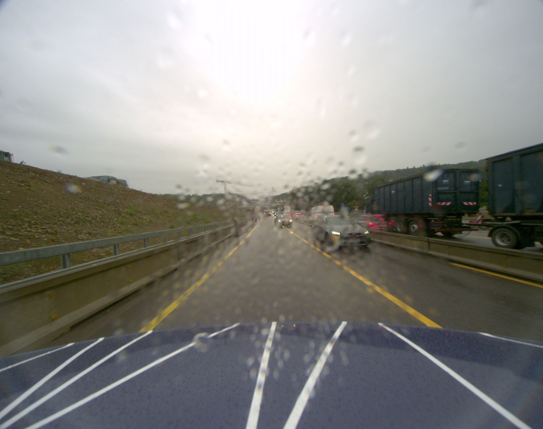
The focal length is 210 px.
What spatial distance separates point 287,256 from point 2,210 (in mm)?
11085

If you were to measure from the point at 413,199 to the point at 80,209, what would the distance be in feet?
64.0

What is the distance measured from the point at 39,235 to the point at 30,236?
278mm

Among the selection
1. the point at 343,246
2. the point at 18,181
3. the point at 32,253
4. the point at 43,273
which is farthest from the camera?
the point at 18,181

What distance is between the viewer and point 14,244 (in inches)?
261

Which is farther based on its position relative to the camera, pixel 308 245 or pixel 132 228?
pixel 132 228

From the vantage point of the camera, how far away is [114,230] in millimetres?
11538

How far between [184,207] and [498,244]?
3088 cm

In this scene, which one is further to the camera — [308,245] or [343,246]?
[308,245]

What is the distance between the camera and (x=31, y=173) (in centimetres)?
1267

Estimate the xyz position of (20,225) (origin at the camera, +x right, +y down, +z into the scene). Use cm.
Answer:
(-931, 43, 784)

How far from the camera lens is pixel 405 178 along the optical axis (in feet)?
43.8

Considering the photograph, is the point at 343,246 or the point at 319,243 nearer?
the point at 343,246

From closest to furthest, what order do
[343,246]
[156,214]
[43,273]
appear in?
[43,273] → [343,246] → [156,214]

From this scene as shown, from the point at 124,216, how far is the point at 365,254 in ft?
50.8

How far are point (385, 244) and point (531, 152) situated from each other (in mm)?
5641

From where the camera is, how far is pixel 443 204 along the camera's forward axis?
10556 millimetres

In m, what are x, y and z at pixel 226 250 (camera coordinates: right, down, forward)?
(-2.23, 1.79, 10.29)

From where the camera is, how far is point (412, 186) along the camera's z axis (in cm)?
1280

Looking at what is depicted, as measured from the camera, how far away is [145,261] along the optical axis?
4.90 meters

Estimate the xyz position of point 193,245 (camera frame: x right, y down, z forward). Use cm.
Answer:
(-302, 122, 809)

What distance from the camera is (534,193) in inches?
270

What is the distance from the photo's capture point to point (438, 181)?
422 inches
